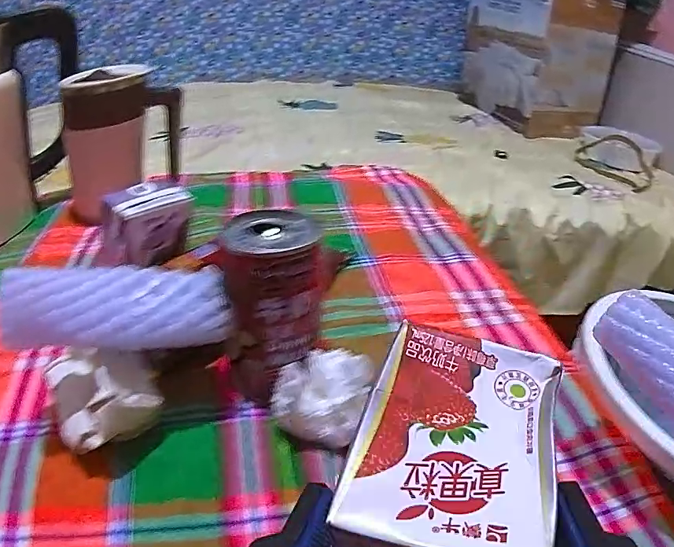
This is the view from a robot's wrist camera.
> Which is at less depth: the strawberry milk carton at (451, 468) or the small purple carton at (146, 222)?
strawberry milk carton
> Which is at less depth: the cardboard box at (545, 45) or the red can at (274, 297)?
red can
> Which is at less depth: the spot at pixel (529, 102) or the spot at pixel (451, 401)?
spot at pixel (451, 401)
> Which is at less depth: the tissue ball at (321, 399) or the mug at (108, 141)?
tissue ball
